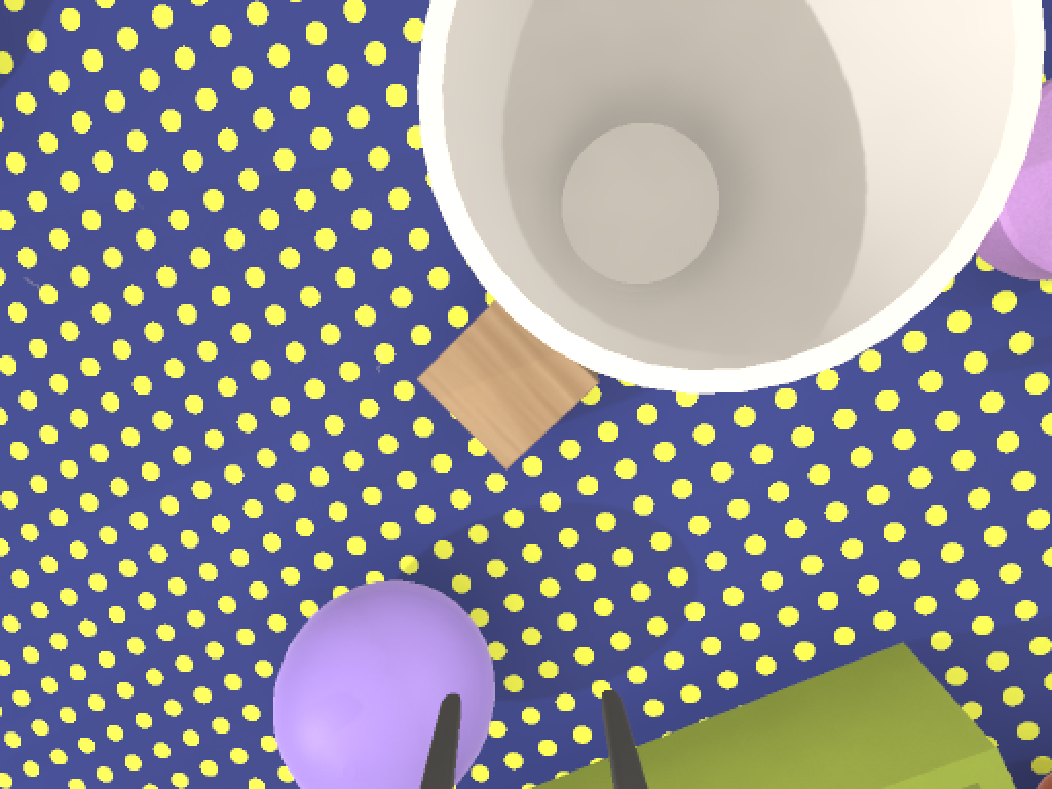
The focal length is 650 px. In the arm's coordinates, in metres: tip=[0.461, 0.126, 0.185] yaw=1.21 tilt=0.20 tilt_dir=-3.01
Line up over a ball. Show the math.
Ball: pixel (381, 687)
Spot straight below the gripper: (555, 516)
Gap right in the picture ≈ -0.040 m
Gap up in the picture ≈ -0.025 m
Picture right, in the arm's axes = (cos(yaw), sin(yaw)) = (cos(1.21), sin(1.21)) = (0.353, 0.936)
Picture up, in the arm's axes = (-sin(yaw), cos(yaw)) = (-0.936, 0.353)
Move = gap right × picture right + gap up × picture up = -0.040 × (0.353, 0.936) + (-0.025) × (-0.936, 0.353) = (0.009, -0.046) m
New position = tip + move = (0.461, 0.126) + (0.009, -0.046) = (0.470, 0.080) m
Distance to move = √(0.009² + (-0.046)²) = 0.047 m
Lined up to begin with (within 0.02 m)? 0.047 ≥ 0.02, so no
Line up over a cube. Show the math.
Cube: pixel (506, 383)
Spot straight below the gripper: (555, 516)
Gap right in the picture ≈ -0.009 m
Gap up in the picture ≈ 0.048 m
Picture right, in the arm's axes = (cos(yaw), sin(yaw)) = (cos(1.21), sin(1.21)) = (0.353, 0.936)
Picture up, in the arm's axes = (-sin(yaw), cos(yaw)) = (-0.936, 0.353)
Move = gap right × picture right + gap up × picture up = -0.009 × (0.353, 0.936) + 0.048 × (-0.936, 0.353) = (-0.048, 0.009) m
New position = tip + move = (0.461, 0.126) + (-0.048, 0.009) = (0.413, 0.135) m
Distance to move = √((-0.048)² + 0.009²) = 0.049 m
Lined up to begin with (within 0.02 m)? 0.049 ≥ 0.02, so no
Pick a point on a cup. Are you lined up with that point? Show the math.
Cup: pixel (724, 169)
Spot straight below the gripper: (555, 516)
Gap right in the picture ≈ 0.047 m
Gap up in the picture ≈ 0.100 m
Picture right, in the arm's axes = (cos(yaw), sin(yaw)) = (cos(1.21), sin(1.21)) = (0.353, 0.936)
Picture up, in the arm's axes = (-sin(yaw), cos(yaw)) = (-0.936, 0.353)
Move = gap right × picture right + gap up × picture up = 0.047 × (0.353, 0.936) + 0.100 × (-0.936, 0.353) = (-0.077, 0.079) m
New position = tip + move = (0.461, 0.126) + (-0.077, 0.079) = (0.384, 0.205) m
Distance to move = √((-0.077)² + 0.079²) = 0.110 m
Lined up (within 0.02 m)? 0.110 ≥ 0.02, so no
